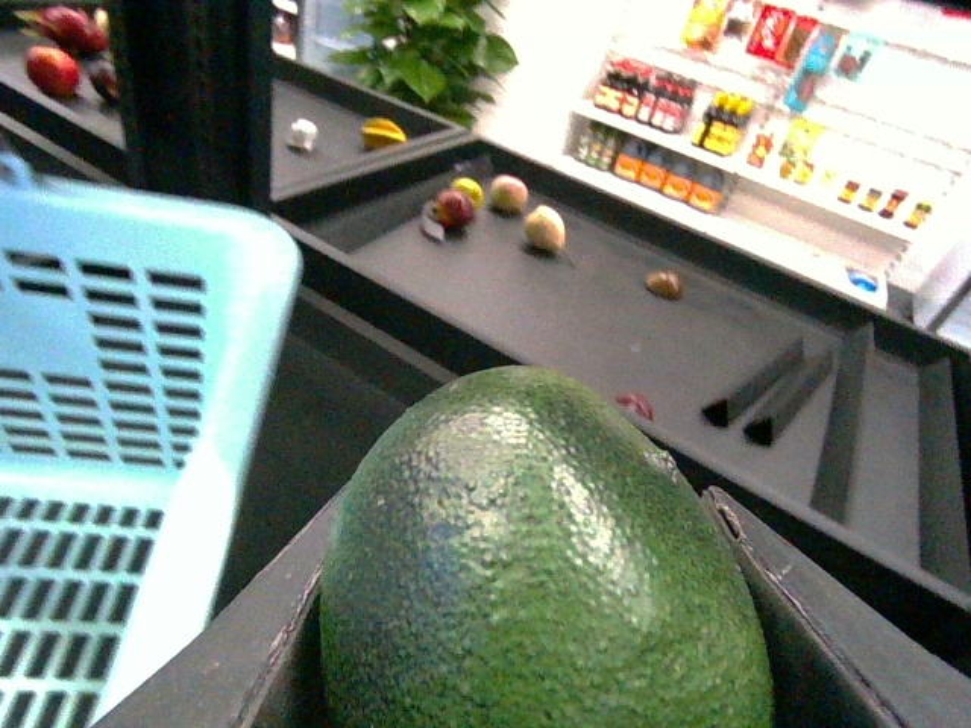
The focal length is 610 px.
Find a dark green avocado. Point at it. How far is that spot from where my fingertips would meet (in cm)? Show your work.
Where the fingertips would meet: pixel (532, 506), depth ≈ 10.0 cm
Dark green avocado: pixel (531, 531), depth ≈ 6.3 cm
Forward = object depth - fingertip depth = 6.3 - 10.0 = -3.7 cm
Right of the fingertips ≈ -0.3 cm
Down from the fingertips ≈ -0.6 cm
Straight-line distance = √(forward² + right² + down²) = √((-3.7)² + (-0.3)² + (-0.6)²) = 3.8 cm
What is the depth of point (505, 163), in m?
1.534
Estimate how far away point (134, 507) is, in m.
0.381
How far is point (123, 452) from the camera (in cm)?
36.7
